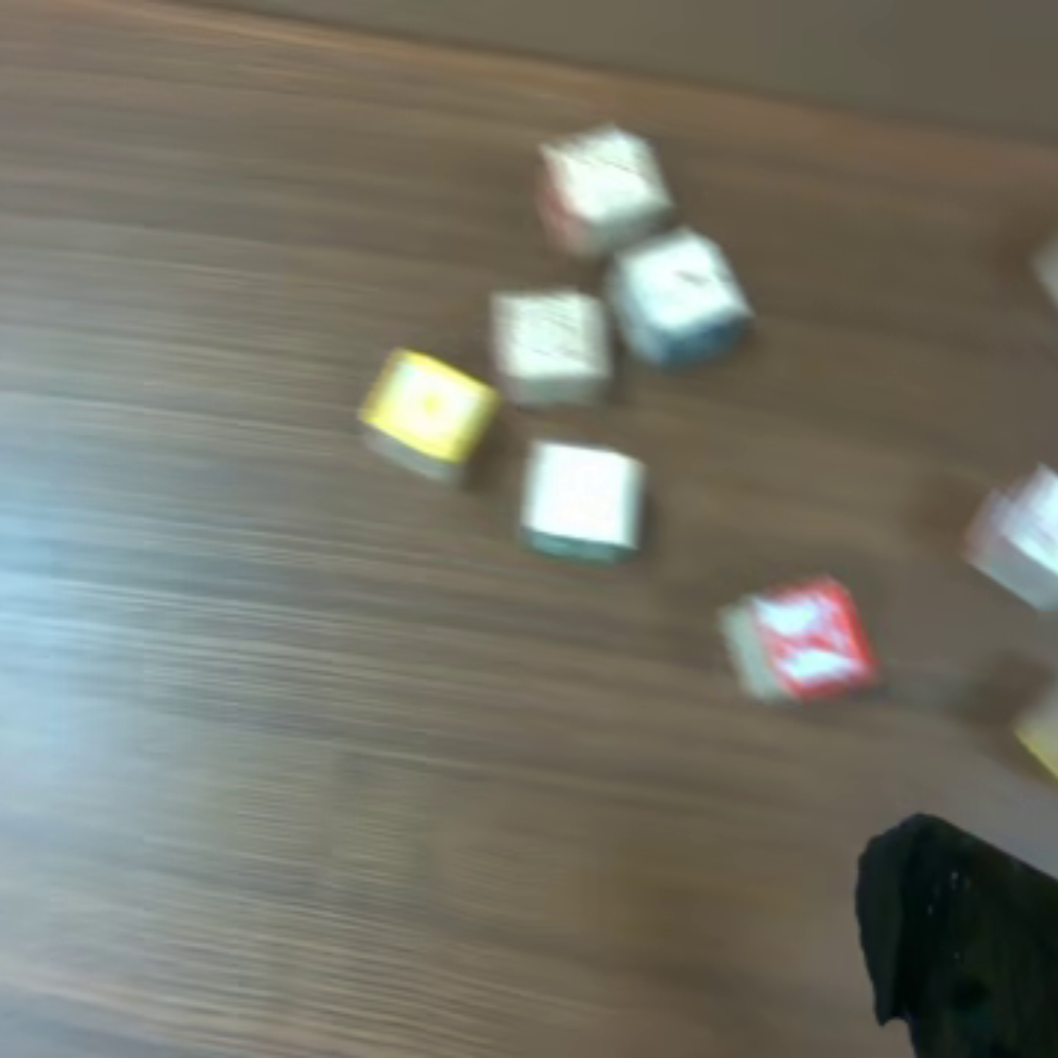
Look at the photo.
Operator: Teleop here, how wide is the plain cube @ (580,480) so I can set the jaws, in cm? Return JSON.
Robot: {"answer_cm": 3.7}
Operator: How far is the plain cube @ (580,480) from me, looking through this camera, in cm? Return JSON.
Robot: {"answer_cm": 31.3}
